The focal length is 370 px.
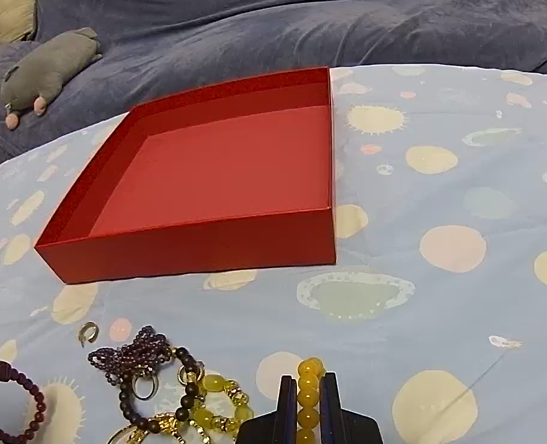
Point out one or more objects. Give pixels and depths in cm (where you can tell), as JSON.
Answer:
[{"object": "small gold ear ring", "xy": [88, 332]}, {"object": "yellow bead bracelet", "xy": [307, 422]}, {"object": "empty red box", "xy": [211, 181], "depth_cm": 35.1}]

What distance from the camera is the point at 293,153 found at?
0.353m

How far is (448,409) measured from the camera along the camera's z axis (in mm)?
160

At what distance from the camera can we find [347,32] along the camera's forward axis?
839mm

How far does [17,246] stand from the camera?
0.374 metres

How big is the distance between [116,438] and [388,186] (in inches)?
10.69

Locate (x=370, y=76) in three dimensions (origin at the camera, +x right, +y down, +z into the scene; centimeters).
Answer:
(12.4, -20.2, 46.7)

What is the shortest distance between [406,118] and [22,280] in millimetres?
435

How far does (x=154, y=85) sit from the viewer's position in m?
0.926

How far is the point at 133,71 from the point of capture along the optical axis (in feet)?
3.180

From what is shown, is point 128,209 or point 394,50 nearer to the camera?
point 128,209

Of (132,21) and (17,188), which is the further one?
(132,21)

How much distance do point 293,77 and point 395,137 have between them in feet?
0.441

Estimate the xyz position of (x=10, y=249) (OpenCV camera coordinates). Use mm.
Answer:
(-324, 15, 376)

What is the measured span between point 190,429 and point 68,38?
142.5cm

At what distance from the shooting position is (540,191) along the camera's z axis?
0.848 ft

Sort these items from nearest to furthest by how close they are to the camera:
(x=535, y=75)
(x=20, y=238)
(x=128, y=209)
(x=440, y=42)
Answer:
(x=128, y=209)
(x=20, y=238)
(x=535, y=75)
(x=440, y=42)

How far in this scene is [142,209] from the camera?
34.5 centimetres
